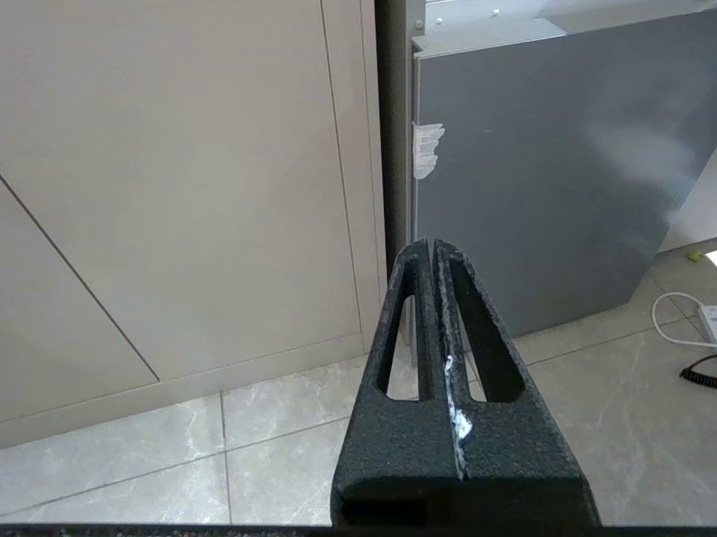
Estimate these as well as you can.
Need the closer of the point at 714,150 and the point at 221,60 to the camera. The point at 221,60.
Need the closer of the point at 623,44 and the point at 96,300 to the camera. The point at 623,44.
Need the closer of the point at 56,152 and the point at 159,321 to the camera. The point at 56,152.
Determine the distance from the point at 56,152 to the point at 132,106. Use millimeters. 119 mm.
